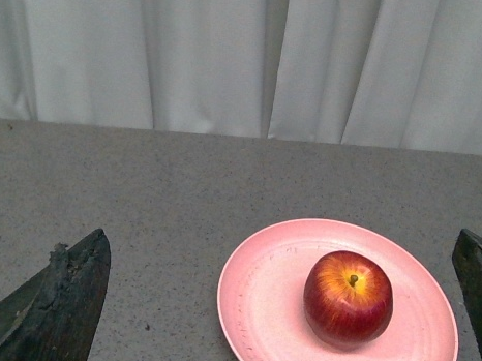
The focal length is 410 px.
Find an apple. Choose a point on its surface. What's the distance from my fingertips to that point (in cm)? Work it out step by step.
Where the fingertips would meet: pixel (280, 242), depth ≈ 10.2 cm
Apple: pixel (349, 298), depth ≈ 34.3 cm
Forward = object depth - fingertip depth = 34.3 - 10.2 = 24.1 cm
Right of the fingertips ≈ 8.2 cm
Down from the fingertips ≈ 9.1 cm
Total distance = √(forward² + right² + down²) = √(24.1² + 8.2² + 9.1²) = 27.0 cm
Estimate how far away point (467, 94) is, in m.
0.644
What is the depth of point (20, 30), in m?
0.653
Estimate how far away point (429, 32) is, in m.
0.591
